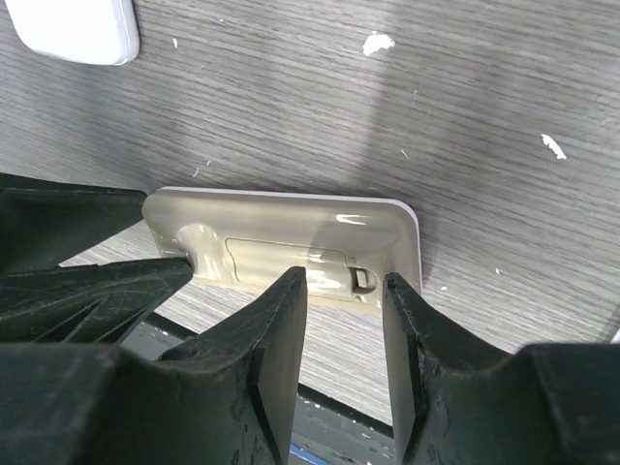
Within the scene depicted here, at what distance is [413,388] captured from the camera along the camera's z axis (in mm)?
73

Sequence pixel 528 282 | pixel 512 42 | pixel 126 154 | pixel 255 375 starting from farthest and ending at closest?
pixel 126 154 > pixel 528 282 > pixel 512 42 > pixel 255 375

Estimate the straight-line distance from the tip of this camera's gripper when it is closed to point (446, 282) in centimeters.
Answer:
4.7

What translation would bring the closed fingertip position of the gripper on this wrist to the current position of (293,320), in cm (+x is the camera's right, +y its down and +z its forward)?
(-1.6, 0.6, -3.6)

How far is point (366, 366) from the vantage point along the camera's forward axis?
0.705ft

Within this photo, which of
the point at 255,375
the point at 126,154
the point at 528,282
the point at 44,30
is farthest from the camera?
the point at 126,154

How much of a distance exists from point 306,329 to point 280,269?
2.27 inches

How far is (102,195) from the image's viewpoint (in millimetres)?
204

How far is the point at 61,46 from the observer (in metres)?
0.176

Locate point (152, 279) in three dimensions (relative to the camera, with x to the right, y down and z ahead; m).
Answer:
(-0.065, 0.020, 0.181)

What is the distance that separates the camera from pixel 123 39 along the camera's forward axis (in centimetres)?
16.6

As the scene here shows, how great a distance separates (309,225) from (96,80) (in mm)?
123

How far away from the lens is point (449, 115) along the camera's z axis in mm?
133

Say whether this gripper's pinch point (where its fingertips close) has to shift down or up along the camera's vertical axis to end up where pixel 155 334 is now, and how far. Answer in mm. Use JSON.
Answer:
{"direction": "down", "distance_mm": 52}

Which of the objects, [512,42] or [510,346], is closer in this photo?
[512,42]

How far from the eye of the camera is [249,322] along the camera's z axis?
97mm

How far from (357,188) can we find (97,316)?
0.116m

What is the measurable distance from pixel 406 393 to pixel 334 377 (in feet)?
0.521

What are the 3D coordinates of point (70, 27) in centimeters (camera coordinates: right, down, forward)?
(-9.1, -7.8, 16.9)

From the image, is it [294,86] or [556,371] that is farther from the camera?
[294,86]

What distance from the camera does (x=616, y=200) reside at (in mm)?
121

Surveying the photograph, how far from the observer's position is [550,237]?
13.7cm

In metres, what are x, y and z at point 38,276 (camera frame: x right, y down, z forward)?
(-0.094, 0.015, 0.154)

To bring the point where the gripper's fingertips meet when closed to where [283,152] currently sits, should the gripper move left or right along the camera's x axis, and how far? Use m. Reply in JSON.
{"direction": "left", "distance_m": 0.022}

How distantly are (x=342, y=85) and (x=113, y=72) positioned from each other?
109mm

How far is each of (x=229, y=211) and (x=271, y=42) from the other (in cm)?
6.7

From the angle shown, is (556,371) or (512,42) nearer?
(556,371)
